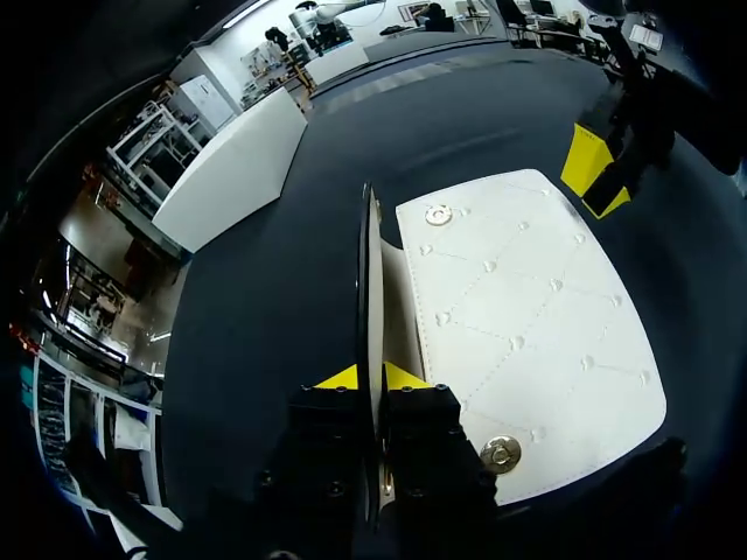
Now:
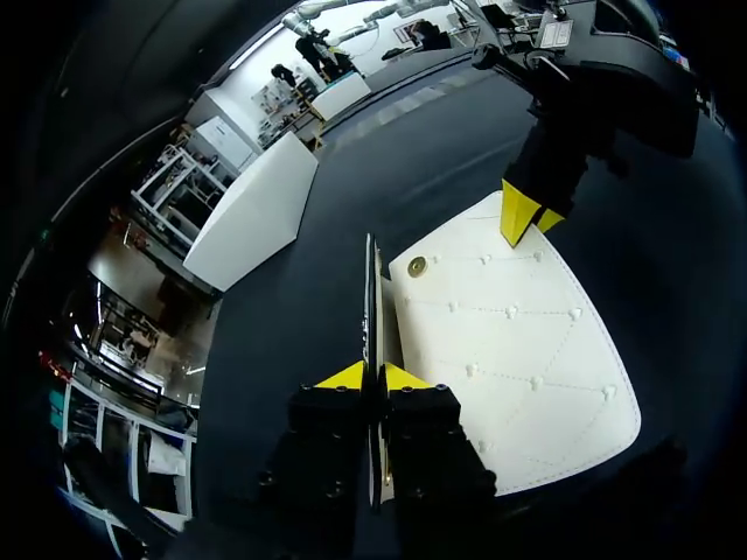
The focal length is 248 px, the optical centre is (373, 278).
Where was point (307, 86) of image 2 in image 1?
[299, 52]
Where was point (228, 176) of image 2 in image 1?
[205, 136]
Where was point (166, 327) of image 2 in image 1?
[132, 291]
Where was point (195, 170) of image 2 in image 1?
[173, 129]
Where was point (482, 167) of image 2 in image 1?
[494, 146]
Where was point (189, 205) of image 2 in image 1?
[164, 165]
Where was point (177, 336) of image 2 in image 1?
[143, 301]
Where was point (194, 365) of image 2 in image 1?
[158, 332]
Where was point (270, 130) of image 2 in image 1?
[254, 92]
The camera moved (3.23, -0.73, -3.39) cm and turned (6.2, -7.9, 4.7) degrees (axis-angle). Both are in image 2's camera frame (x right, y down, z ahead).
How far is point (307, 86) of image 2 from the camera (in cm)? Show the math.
In image 1: (299, 52)
Lens distortion: too large to triangulate
Estimated depth ≈ 347.0 cm
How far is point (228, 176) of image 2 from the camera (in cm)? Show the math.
In image 1: (205, 136)
Lens distortion: too large to triangulate
Estimated depth ≈ 346.8 cm
